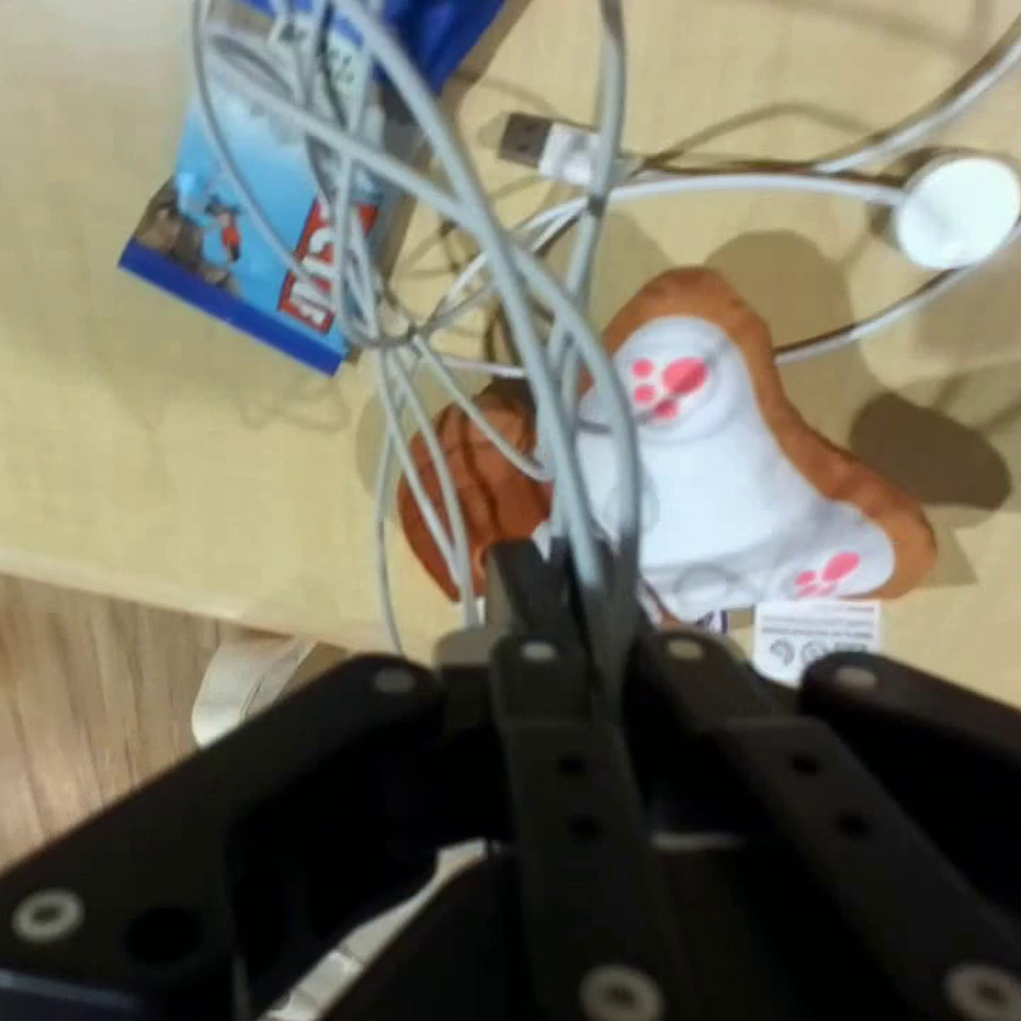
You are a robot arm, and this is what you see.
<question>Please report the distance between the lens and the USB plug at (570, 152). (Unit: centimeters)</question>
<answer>The camera is 27.5 cm from the USB plug at (570, 152).</answer>
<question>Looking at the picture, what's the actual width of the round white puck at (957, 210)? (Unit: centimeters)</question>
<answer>2.9 cm wide.</answer>
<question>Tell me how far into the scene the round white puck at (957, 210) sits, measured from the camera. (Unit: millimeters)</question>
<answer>Looks like 257 mm.</answer>
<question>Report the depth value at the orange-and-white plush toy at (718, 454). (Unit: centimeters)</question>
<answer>That's 25.3 cm.</answer>
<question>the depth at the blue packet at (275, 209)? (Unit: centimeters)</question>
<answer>It's about 28.7 cm away.</answer>
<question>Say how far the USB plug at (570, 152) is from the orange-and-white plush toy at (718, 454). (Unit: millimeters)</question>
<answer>It's about 90 mm.</answer>
